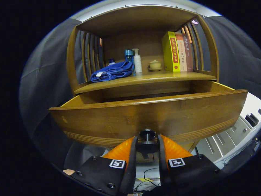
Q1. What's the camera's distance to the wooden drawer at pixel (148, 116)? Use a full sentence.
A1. The wooden drawer at pixel (148, 116) appears at a camera distance of 130 mm.

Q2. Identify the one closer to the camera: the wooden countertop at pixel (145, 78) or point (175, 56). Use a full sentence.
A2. Between the wooden countertop at pixel (145, 78) and point (175, 56), the one that comes first in depth is the wooden countertop at pixel (145, 78).

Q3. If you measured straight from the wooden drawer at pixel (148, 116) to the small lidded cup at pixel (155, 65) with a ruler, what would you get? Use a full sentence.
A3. Measured in 3D, the distance from the wooden drawer at pixel (148, 116) to the small lidded cup at pixel (155, 65) is 428 mm.

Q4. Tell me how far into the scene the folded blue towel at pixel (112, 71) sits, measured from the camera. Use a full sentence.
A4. The folded blue towel at pixel (112, 71) is at a depth of 345 mm.

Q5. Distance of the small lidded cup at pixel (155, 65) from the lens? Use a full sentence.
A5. In camera coordinates, the small lidded cup at pixel (155, 65) has a depth of 463 mm.

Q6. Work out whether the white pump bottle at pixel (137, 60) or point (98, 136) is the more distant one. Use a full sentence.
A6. Between point (98, 136) and the white pump bottle at pixel (137, 60), the one that lies farther from the camera is the white pump bottle at pixel (137, 60).

